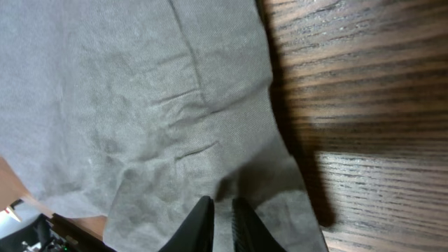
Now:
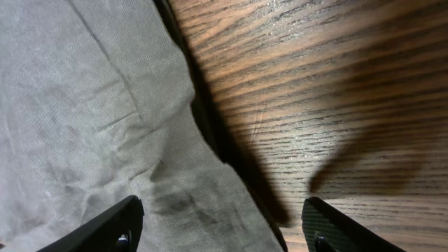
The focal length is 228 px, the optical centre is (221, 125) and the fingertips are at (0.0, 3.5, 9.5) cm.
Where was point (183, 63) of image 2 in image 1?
[264, 43]
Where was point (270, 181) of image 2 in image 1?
[325, 181]
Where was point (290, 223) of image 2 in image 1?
[335, 228]
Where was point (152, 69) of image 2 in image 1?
[225, 46]
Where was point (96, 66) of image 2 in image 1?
[165, 35]
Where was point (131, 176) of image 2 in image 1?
[180, 155]
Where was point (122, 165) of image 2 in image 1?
[172, 143]
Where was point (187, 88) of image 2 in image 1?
[263, 71]
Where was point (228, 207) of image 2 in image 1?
[279, 202]
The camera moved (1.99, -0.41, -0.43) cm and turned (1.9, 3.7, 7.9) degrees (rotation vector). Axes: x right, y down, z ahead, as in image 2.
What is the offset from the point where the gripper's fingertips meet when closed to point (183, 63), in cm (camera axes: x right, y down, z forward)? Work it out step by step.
Same point in image 1: (264, 43)
Lens distortion: small
Without the rotation = (264, 43) rotated by (-1.9, -3.7, -7.9) degrees = (238, 48)
Shift in x = 238 - 183 = 55 px
Pixels from centre = 238 - 221 = 17 px
Depth = (focal length * move right - pixels from centre * move ahead) / shift = (228 * 1.99 - 17 * (-0.43)) / 55 = (453.72 - (-7.31)) / 55 = 461.03 / 55 = 8.4 cm
Right of the camera = (x - centre x) * depth / focal length = (183 - 221) * 8.4 / 228 = -1.4 cm
Down from the camera = (y - centre y) * depth / focal length = (63 - 125) * 8.4 / 228 = -2.3 cm
Offset = (right, down, depth) - fingertips = (-1.4, -2.3, 8.4) - (0.0, 3.5, 9.5) = (-1.4, -5.8, -1.1) cm
If I closed now, would that point be between the fingertips? no
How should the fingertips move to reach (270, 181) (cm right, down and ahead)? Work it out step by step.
Same point in image 1: (325, 181)
Lens distortion: small
Without the rotation = (325, 181) rotated by (-1.9, -3.7, -7.9) degrees = (315, 174)
Shift in x = 315 - 270 = 45 px
Pixels from centre = 315 - 221 = 94 px
Depth = (focal length * move right - pixels from centre * move ahead) / shift = (228 * 1.99 - 94 * (-0.43)) / 45 = (453.72 - (-40.42)) / 45 = 494.14 / 45 = 11.0 cm
Right of the camera = (x - centre x) * depth / focal length = (270 - 221) * 11.0 / 228 = 2.4 cm
Down from the camera = (y - centre y) * depth / focal length = (181 - 125) * 11.0 / 228 = 2.7 cm
Offset = (right, down, depth) - fingertips = (2.4, 2.7, 11.0) - (0.0, 3.5, 9.5) = (2.4, -0.8, 1.5) cm
If I closed now, would that point be between the fingertips? no
